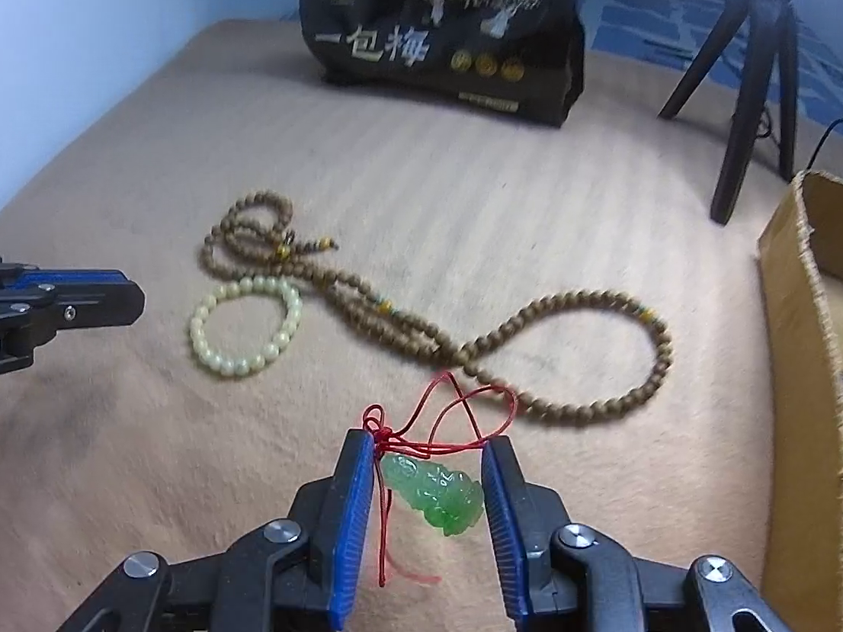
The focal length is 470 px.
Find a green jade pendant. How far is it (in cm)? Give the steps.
Pixel: (437, 491)
Endpoints: (414, 511), (446, 467)
Apparent span = √((446 - 414)² + (511 - 467)²) = 54 px
Actual span ≈ 1.4 cm
Depth = focal length · actual span / apparent span = 470 · 1.4 / 54 = 12.2 cm
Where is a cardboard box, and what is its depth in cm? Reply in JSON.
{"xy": [799, 373], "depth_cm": 14.6}
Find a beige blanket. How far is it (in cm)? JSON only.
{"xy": [129, 479], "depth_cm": 17.5}
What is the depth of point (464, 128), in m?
0.316
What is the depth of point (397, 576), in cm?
15.0
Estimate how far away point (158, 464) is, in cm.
17.9
